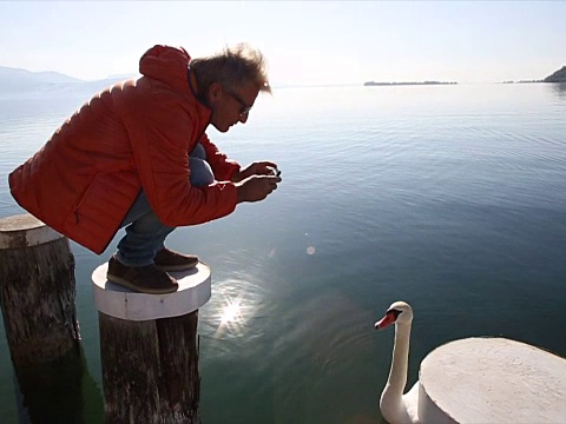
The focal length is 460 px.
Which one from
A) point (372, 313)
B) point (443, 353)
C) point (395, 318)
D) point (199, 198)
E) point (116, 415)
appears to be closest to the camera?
point (199, 198)

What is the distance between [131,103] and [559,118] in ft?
125

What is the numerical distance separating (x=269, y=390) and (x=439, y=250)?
18.2 ft

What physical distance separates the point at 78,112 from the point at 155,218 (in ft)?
2.46

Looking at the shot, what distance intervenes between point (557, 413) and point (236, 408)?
3.56m

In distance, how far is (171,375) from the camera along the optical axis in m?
2.90

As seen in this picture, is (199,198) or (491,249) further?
(491,249)

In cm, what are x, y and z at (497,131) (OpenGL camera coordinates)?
(1305, 493, -2768)

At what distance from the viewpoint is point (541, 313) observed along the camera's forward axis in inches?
287

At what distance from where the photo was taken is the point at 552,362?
11.3ft

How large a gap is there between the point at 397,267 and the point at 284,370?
12.4ft

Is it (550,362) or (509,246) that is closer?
(550,362)

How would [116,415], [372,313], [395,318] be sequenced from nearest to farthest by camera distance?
[116,415], [395,318], [372,313]

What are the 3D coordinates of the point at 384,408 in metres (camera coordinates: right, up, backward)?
(1.04, -1.99, -4.65)

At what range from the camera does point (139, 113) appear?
2409mm

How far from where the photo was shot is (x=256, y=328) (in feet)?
23.2

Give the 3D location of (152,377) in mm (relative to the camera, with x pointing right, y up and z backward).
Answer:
(-791, -1007, -2843)

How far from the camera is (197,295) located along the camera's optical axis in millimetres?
2880

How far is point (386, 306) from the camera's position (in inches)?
298

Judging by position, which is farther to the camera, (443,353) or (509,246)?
(509,246)

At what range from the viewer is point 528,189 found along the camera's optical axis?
14.3 meters

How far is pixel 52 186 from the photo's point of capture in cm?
262

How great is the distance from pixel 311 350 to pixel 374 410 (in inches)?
55.9
